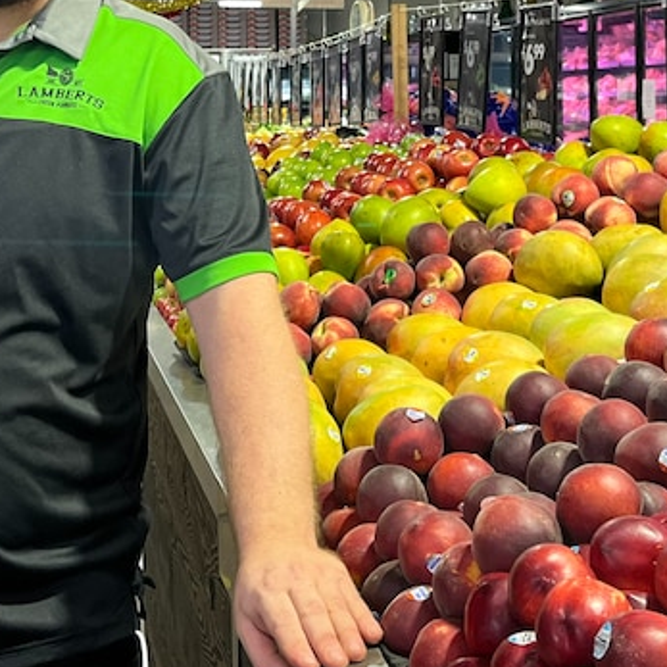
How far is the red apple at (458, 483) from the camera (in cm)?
176.5
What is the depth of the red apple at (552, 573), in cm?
131.7
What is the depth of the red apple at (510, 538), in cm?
145.3
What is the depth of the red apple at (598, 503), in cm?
147.9
